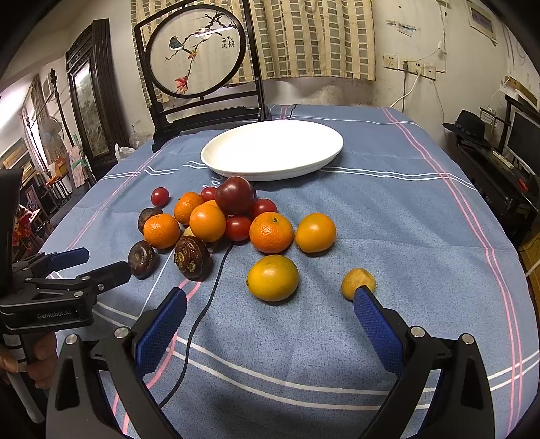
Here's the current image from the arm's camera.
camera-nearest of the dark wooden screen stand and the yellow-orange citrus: the yellow-orange citrus
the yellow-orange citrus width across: 4.0 cm
